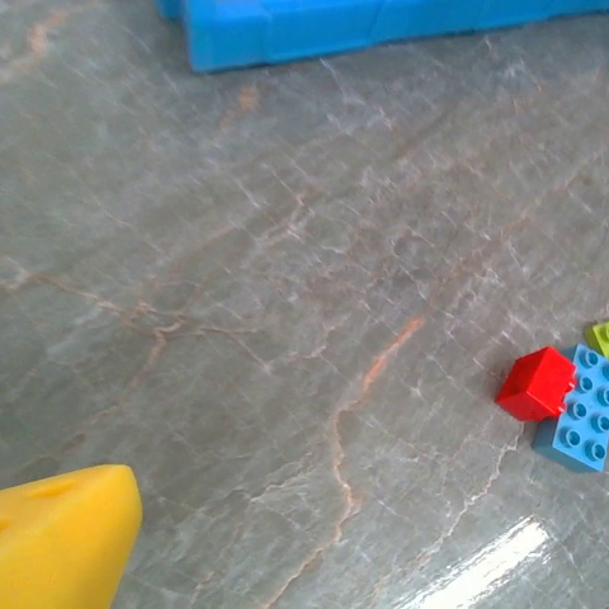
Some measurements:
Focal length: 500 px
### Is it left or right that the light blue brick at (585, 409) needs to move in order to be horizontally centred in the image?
left

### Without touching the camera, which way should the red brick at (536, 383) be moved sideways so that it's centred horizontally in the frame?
left

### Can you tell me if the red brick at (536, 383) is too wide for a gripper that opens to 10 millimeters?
yep

